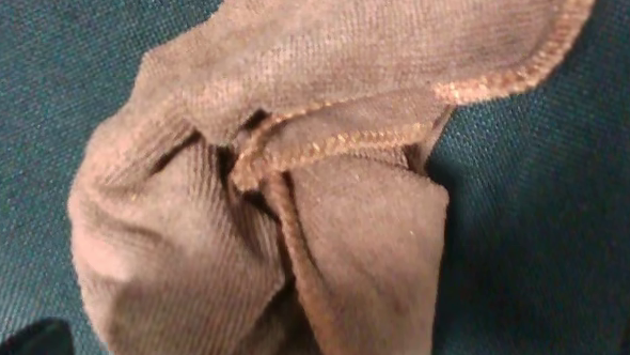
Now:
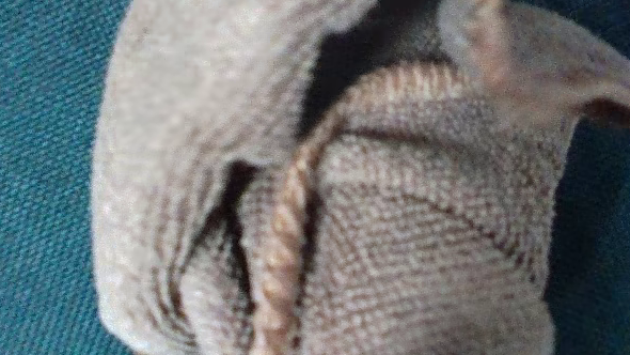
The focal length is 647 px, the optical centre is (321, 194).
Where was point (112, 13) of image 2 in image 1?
[164, 24]
